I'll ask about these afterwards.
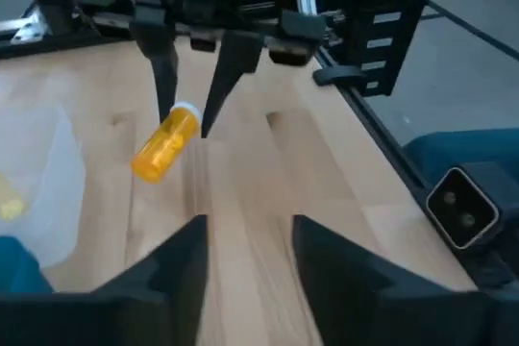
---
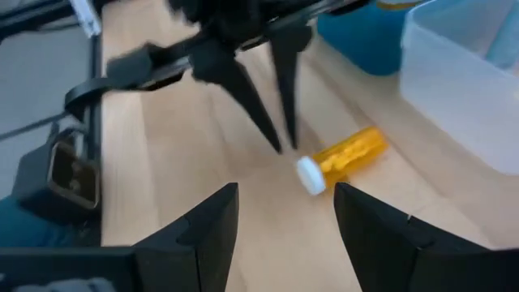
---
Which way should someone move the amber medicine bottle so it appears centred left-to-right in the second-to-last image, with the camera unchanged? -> Right
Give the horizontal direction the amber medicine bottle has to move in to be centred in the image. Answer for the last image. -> Left
